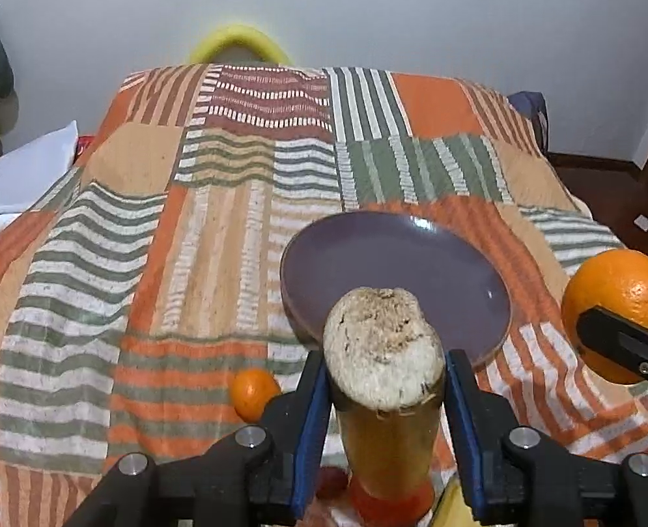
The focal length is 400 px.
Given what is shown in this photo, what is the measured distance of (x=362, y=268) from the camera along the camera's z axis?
34.6 cm

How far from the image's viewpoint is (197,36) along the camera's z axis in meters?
1.131

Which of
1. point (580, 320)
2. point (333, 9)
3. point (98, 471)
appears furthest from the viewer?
point (333, 9)

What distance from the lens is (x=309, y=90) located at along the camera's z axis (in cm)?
58.3

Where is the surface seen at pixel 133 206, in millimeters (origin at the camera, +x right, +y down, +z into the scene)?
(-204, -58, 388)

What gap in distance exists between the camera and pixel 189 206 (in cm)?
39.3

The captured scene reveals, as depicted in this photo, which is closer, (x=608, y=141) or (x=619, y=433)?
(x=619, y=433)

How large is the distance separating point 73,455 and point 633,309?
0.320 meters

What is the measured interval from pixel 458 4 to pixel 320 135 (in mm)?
1083

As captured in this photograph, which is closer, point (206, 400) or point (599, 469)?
point (599, 469)

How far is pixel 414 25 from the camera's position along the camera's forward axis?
1.198 metres

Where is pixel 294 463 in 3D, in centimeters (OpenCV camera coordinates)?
(-0.7, 4.1, 7.6)

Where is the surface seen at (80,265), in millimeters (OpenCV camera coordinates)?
(-213, 2, 302)

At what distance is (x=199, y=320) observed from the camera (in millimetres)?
299

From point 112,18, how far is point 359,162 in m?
1.152

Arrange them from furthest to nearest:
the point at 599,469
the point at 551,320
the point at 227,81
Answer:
the point at 227,81
the point at 551,320
the point at 599,469

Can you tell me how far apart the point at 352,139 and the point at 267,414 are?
0.477 m

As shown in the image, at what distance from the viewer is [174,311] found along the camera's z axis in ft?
0.977

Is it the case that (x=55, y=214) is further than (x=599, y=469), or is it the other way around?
(x=55, y=214)

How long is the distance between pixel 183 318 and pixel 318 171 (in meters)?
0.245

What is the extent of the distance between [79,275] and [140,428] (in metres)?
0.143

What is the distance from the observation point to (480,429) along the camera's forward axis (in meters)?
0.079

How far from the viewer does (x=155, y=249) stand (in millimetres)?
338
